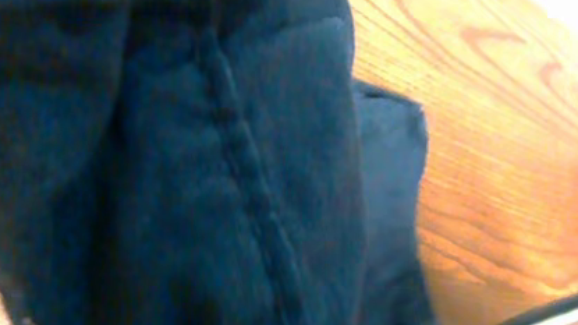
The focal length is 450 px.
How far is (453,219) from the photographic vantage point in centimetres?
42.0

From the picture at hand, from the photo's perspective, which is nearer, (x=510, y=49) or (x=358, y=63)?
(x=358, y=63)

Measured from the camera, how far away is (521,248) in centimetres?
46.8

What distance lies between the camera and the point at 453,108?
44.4 centimetres

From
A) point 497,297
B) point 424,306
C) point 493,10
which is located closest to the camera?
point 424,306

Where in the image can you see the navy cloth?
(183,208)

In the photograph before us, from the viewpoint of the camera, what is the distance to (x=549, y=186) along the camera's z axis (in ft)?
1.68

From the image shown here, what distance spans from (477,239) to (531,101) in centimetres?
19.1

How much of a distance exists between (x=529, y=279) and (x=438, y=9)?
0.962 feet

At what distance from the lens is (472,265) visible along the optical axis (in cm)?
42.5

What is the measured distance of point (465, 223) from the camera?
1.405 ft

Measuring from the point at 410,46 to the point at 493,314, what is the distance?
0.876 ft

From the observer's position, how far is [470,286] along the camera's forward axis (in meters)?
0.42

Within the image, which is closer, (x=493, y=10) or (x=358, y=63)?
(x=358, y=63)

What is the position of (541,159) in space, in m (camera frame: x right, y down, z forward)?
(0.283, -0.003, 0.510)

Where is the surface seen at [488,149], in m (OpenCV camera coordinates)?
(0.203, -0.013, 0.463)

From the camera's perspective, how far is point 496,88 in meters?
0.49

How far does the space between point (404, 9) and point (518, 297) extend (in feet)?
1.01
